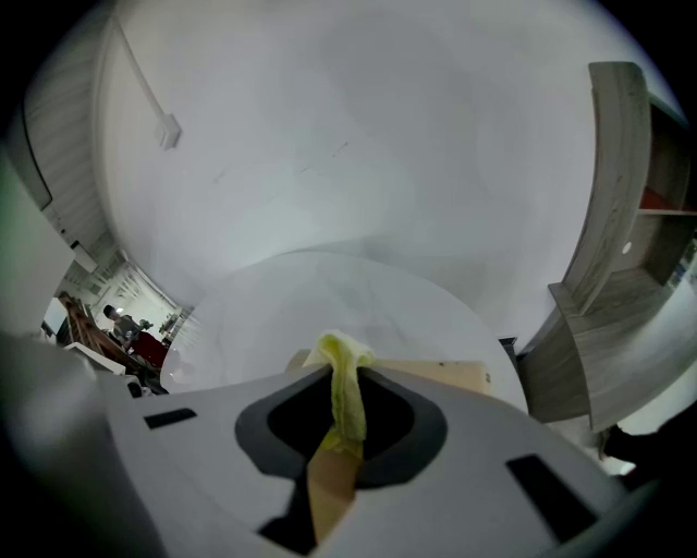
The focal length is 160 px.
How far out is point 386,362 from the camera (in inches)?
4.31

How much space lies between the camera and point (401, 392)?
2.45 inches

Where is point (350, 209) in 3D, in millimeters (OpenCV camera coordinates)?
(7, -167, 365)

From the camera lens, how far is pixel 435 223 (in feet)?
1.099

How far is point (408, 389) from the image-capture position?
0.064 m

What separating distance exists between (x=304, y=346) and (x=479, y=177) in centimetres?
43.0

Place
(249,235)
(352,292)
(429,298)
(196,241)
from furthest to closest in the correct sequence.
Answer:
(196,241), (249,235), (352,292), (429,298)

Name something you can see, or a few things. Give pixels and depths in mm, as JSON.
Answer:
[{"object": "tan cover", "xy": [442, 375], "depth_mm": 83}, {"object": "cloth", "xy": [346, 387], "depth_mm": 87}]

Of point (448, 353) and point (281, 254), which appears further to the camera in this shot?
point (281, 254)

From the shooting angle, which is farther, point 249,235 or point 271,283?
point 249,235

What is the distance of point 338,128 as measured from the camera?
0.245 metres

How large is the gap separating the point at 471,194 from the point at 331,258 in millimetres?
323

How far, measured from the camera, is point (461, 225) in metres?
0.317

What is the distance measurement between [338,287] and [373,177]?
23.6 centimetres

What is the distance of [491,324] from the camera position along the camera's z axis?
1.715 ft

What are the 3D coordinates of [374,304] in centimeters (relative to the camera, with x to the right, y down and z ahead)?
(3.4, 3.0, 20.7)

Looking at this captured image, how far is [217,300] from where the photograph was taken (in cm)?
56.0

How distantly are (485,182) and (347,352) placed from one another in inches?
15.40
